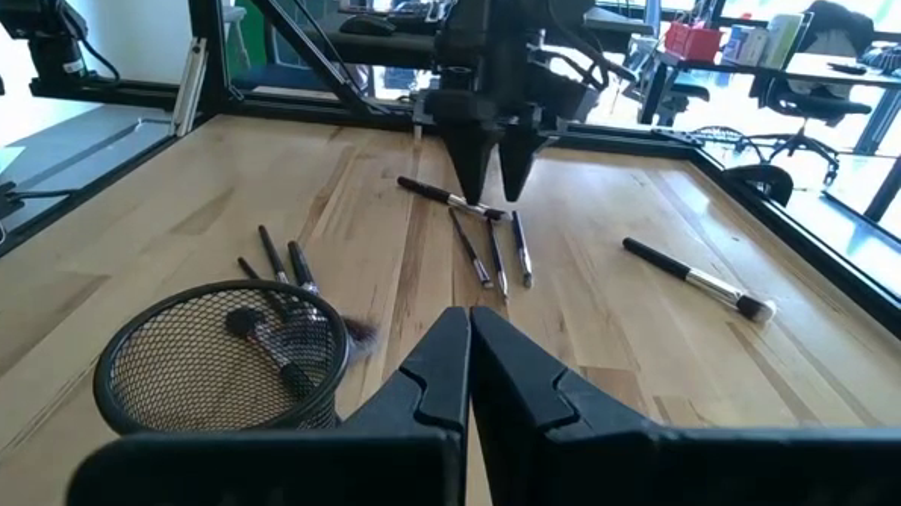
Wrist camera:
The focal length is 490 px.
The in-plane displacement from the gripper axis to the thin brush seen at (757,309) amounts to 0.259 m right and 0.136 m down.
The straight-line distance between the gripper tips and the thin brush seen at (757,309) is 0.387 m.
